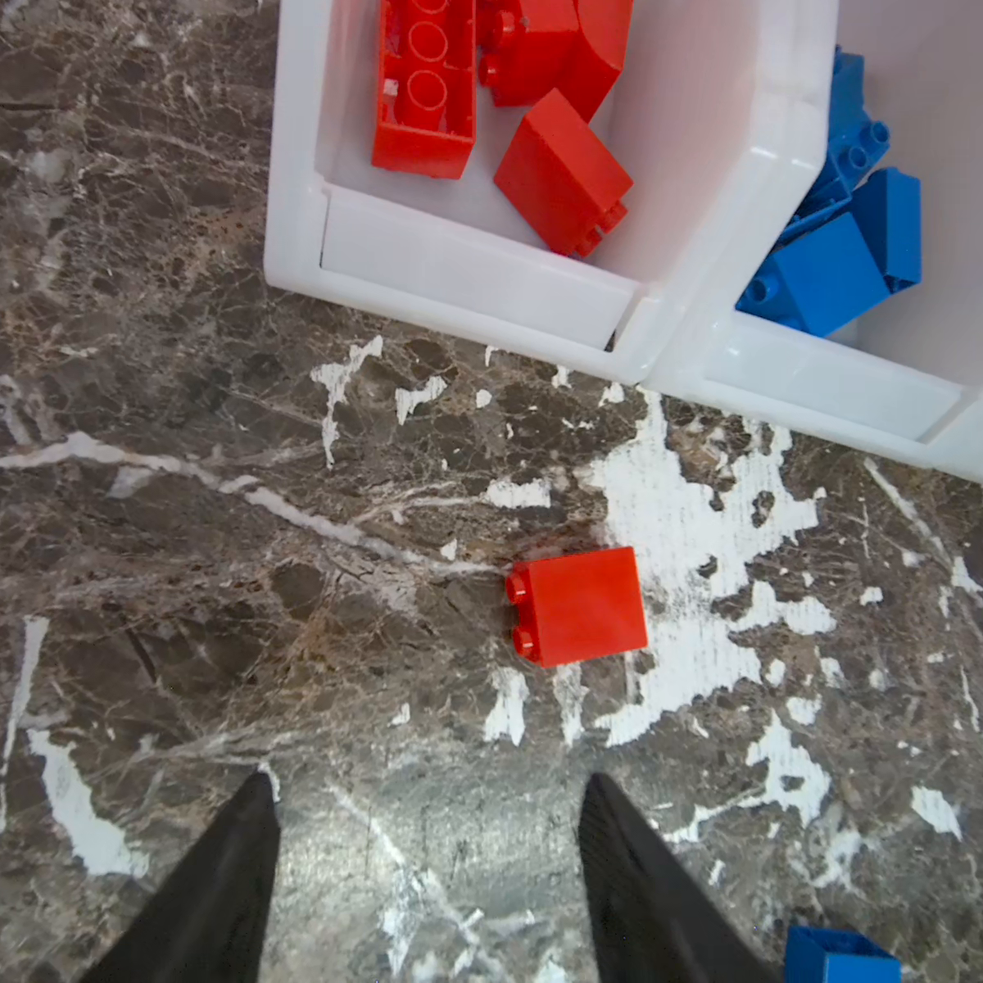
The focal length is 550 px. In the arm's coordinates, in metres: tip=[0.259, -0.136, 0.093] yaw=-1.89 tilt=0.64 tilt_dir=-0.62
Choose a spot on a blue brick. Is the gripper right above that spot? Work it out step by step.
Blue brick: pixel (814, 947)
Spot straight below the gripper: (363, 699)
Offset right in the picture ≈ 0.155 m
Offset up in the picture ≈ -0.084 m
Picture right, in the arm's axes = (cos(yaw), sin(yaw)) = (cos(-1.89), sin(-1.89)) = (-0.314, -0.949)
Picture up, in the arm's axes = (-sin(yaw), cos(yaw)) = (0.949, -0.314)
Move = offset right · picture right + offset up · picture up = 0.155 · (-0.314, -0.949) + (-0.084) · (0.949, -0.314) = (-0.128, -0.121) m
Goal = tip + move = (0.259, -0.136) + (-0.128, -0.121) = (0.131, -0.257) m
Length of the move = √((-0.128)² + (-0.121)²) = 0.176 m
Lined up (within 0.02 m)? 0.176 ≥ 0.02, so no
